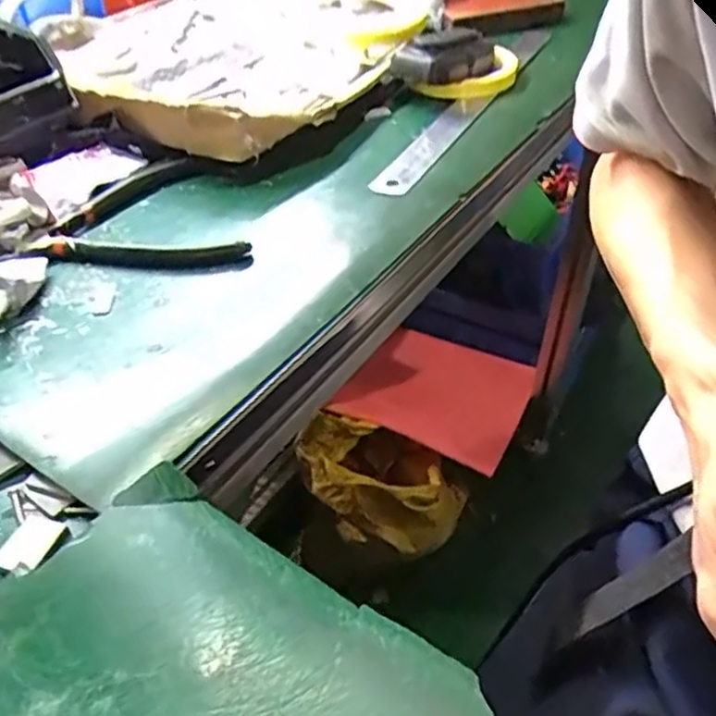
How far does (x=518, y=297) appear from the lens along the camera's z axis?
1193mm

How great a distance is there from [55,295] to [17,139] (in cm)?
12.4

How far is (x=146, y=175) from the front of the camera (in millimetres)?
439

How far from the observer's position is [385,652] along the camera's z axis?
0.221 meters

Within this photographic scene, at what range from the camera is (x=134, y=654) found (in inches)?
8.40

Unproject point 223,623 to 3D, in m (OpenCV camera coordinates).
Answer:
(-0.045, 0.088, 0.222)

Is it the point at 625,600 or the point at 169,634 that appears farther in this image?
the point at 625,600

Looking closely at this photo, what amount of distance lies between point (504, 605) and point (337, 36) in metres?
0.884

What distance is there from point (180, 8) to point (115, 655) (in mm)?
564

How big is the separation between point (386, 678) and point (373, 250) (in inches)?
8.97

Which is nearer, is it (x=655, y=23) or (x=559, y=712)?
(x=655, y=23)

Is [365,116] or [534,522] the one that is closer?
[365,116]

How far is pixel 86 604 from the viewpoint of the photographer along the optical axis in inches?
8.85

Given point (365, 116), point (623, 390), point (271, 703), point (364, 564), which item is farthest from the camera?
point (623, 390)

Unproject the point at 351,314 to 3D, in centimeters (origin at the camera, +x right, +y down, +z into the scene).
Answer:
(-0.4, -2.3, 34.9)

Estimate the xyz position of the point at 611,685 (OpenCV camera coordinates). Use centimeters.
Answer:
(13.5, 17.4, 35.3)

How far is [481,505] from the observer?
3.697ft

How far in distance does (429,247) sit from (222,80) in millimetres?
225

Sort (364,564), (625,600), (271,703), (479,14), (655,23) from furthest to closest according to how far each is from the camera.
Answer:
(364,564) → (479,14) → (625,600) → (655,23) → (271,703)

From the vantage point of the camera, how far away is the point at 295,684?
210mm

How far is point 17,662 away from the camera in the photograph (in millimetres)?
214

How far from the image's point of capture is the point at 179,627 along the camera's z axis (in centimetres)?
21.9

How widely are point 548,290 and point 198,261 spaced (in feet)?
2.551
